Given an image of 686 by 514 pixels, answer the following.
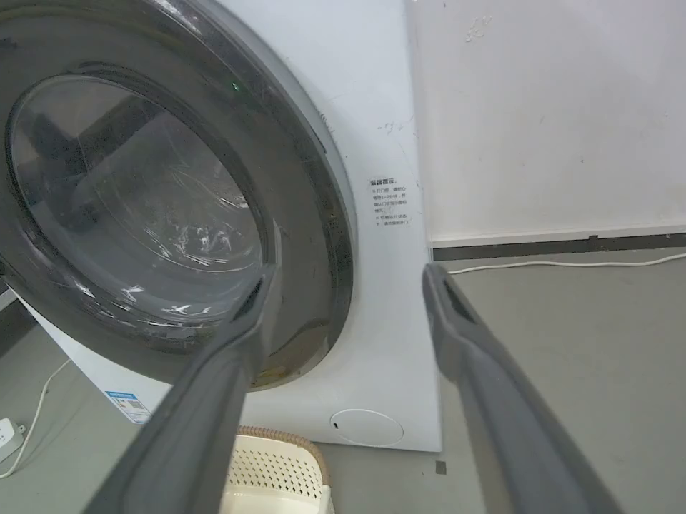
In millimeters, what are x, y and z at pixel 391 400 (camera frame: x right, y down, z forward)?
(67, 199, 487)

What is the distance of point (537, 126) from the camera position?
0.735 metres

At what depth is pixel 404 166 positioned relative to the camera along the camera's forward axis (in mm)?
287

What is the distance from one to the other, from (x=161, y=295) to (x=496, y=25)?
74.9 centimetres

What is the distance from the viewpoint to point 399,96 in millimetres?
256

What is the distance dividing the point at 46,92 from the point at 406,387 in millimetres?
508

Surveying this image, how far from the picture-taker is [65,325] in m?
0.471

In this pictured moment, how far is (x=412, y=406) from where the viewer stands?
488 mm

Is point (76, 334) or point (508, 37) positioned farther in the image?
point (508, 37)

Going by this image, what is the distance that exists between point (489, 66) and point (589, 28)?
0.598 feet

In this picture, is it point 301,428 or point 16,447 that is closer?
point 301,428

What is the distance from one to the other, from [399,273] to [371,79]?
0.179m

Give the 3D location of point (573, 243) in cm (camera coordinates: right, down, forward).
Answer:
(57.5, -3.3, 86.6)

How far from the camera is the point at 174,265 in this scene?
1.584ft

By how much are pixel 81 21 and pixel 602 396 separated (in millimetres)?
837

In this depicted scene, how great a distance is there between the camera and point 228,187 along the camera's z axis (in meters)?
0.372

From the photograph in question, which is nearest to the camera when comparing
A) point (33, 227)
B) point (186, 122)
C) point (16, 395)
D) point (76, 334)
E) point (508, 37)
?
point (186, 122)

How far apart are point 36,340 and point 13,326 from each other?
0.207 meters

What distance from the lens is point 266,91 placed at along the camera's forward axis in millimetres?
232

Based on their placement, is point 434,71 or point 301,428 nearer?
point 301,428

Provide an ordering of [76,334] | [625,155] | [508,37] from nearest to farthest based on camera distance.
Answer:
[76,334]
[508,37]
[625,155]

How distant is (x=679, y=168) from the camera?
0.731 metres

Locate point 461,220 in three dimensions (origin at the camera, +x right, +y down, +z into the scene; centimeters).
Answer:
(30.1, -9.4, 89.4)
